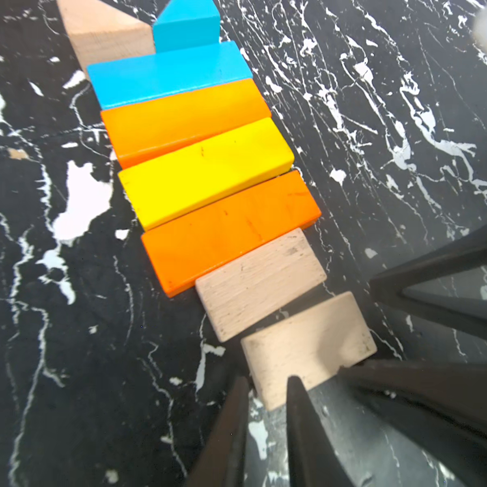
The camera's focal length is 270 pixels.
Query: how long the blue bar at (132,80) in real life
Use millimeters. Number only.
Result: 87
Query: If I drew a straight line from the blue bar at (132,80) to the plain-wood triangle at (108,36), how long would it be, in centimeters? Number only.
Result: 2.1
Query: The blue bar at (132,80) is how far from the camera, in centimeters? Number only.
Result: 15.0
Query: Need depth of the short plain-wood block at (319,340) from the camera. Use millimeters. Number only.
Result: 128
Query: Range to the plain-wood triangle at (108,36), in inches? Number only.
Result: 5.6
